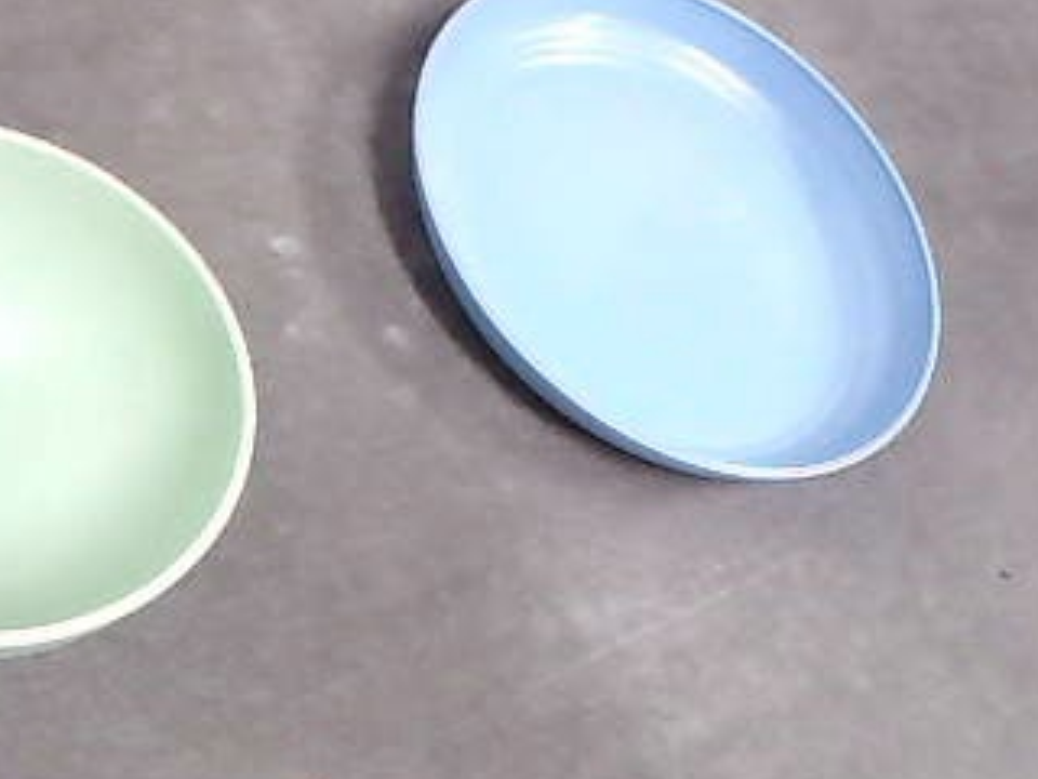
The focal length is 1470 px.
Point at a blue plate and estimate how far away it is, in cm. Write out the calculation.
Location: (673, 225)
Edges: (457, 12), (888, 444)
Apparent size = sqrt((888 - 457)^2 + (444 - 12)^2) = 610 px
Actual size: about 20.2 cm
Depth = focal length * actual size / apparent size = 1470 * 20.2 / 610 = 48.7 cm
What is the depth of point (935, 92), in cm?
61.5
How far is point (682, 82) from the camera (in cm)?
54.4
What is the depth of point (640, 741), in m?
0.428
